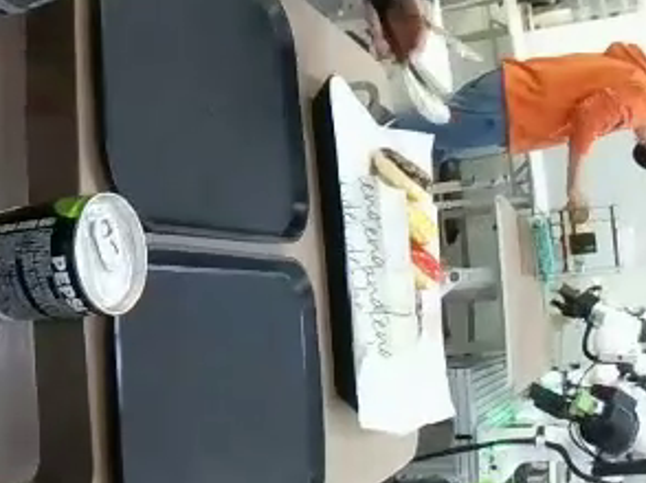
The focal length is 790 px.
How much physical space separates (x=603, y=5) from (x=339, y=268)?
2.59m

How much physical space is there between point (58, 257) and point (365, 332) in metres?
0.56

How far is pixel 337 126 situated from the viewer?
2.752ft

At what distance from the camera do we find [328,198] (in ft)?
2.91

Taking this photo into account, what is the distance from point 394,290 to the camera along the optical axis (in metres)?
0.92

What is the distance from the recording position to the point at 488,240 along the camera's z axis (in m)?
2.19

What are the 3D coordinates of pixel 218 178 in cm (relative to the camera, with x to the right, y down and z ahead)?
(-8.7, -5.3, 66.4)

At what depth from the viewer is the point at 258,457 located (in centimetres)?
68.3

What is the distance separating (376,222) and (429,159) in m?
0.23

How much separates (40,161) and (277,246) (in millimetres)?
355

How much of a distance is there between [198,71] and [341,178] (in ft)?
0.76

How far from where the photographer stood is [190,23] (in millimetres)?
645

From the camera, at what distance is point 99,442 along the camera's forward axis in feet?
1.58

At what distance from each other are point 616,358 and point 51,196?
886mm

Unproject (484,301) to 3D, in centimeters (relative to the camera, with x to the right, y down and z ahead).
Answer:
(45.6, 16.5, 219.6)

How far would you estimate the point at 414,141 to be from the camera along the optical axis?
41.43 inches

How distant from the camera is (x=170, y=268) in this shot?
57.6cm

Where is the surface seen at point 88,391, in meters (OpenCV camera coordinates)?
(-0.135, 0.087, 0.440)
